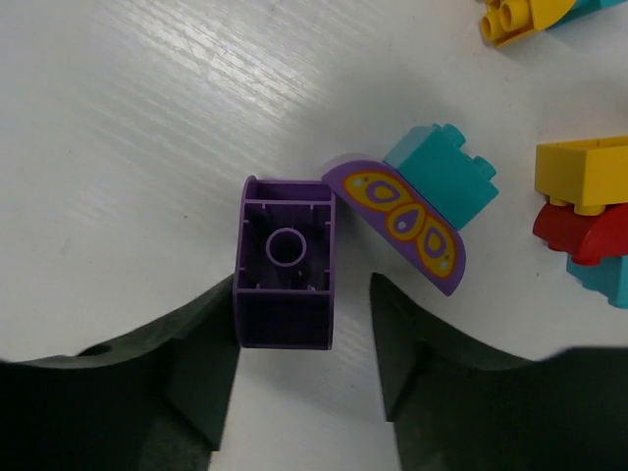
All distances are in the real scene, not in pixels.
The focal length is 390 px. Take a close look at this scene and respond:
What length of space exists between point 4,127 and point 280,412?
17.8 cm

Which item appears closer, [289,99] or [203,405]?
[203,405]

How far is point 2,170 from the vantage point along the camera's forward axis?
0.530 ft

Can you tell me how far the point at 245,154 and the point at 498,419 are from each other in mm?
135

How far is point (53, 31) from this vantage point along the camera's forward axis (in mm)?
147

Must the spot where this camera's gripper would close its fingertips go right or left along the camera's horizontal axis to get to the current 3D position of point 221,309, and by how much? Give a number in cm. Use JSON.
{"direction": "left", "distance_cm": 2.4}

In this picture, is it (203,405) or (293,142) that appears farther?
(293,142)

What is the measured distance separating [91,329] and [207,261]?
0.07 m

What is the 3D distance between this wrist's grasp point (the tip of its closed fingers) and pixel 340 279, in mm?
29

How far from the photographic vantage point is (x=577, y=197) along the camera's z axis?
13.6 centimetres

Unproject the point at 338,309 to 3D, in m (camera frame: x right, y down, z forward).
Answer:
(0.007, 0.036, 0.179)

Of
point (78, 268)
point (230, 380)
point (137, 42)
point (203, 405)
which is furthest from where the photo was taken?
point (78, 268)

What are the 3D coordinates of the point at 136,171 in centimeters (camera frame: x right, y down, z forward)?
(-7.8, -2.6, 16.1)

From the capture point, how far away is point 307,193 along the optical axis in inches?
5.51

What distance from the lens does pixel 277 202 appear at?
0.13 meters

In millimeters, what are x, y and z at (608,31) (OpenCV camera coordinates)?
(109, -77, 146)

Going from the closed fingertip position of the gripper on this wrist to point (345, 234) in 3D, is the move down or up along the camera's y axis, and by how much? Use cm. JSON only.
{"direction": "up", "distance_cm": 1.9}

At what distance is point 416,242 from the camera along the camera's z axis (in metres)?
0.14

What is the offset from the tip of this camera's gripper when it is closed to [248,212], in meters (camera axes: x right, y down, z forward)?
(-0.019, -0.026, -0.020)

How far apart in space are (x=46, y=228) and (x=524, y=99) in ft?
0.69

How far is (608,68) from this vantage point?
14.9cm

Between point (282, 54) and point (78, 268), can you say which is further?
point (78, 268)

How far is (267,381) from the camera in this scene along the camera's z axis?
0.19 metres

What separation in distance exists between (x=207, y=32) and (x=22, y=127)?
0.285ft

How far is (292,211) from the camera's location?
0.13m

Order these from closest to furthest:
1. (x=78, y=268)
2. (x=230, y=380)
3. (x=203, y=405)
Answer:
(x=203, y=405) < (x=230, y=380) < (x=78, y=268)

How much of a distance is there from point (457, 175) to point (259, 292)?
0.08 m
